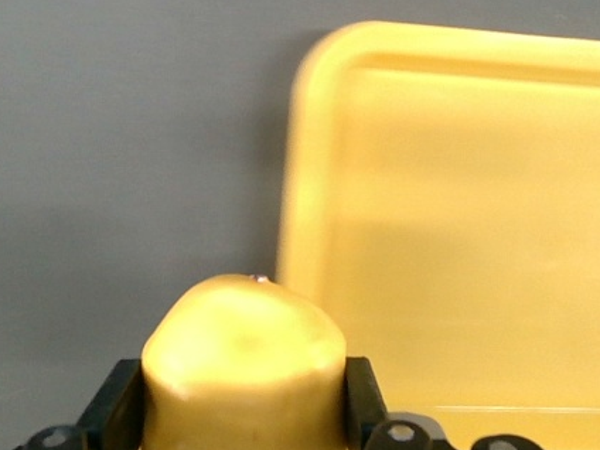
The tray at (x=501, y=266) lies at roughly 13 inches from the camera.
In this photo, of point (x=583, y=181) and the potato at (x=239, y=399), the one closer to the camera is the potato at (x=239, y=399).
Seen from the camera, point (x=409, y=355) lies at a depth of 14 inches.
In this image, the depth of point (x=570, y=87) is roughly 12 inches.
